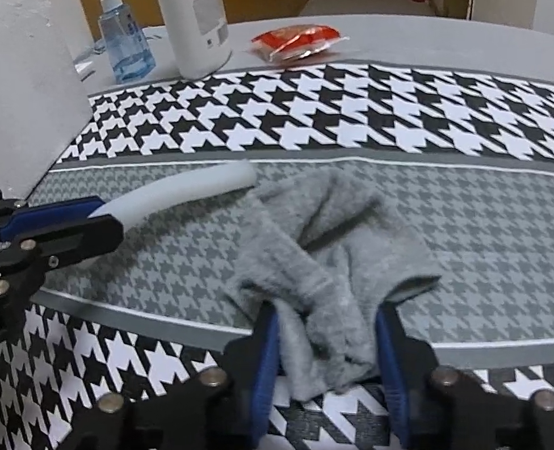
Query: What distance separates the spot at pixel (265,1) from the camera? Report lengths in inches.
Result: Roughly 75.8 in.
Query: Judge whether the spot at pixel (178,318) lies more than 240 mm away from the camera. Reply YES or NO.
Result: NO.
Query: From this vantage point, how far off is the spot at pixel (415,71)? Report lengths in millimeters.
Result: Depth: 251 mm.
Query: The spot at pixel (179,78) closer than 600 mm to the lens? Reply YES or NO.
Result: YES.
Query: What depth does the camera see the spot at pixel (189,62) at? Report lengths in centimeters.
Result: Roughly 28.8 cm from the viewpoint.
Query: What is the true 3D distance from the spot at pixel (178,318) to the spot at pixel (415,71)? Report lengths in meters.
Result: I get 0.253 m.
